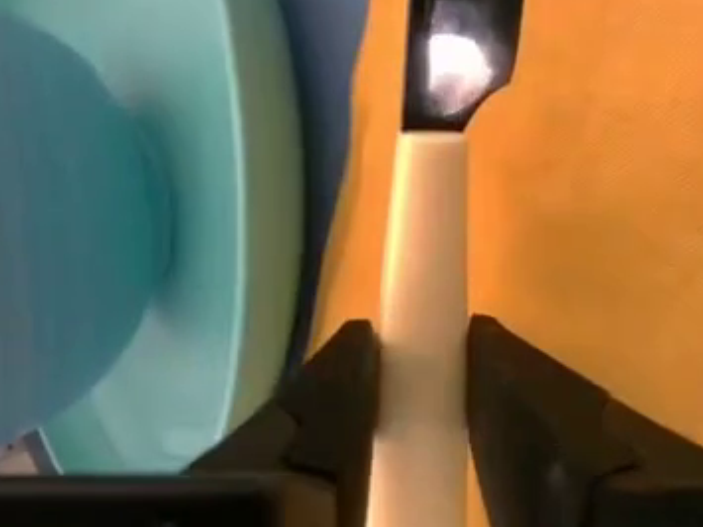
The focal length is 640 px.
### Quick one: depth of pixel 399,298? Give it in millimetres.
100 millimetres

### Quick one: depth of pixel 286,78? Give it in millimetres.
151 millimetres

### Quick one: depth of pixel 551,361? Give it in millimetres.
87 millimetres

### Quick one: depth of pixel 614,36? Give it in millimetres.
106 millimetres

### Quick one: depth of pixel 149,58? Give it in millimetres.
221 millimetres

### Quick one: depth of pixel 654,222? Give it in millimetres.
106 millimetres

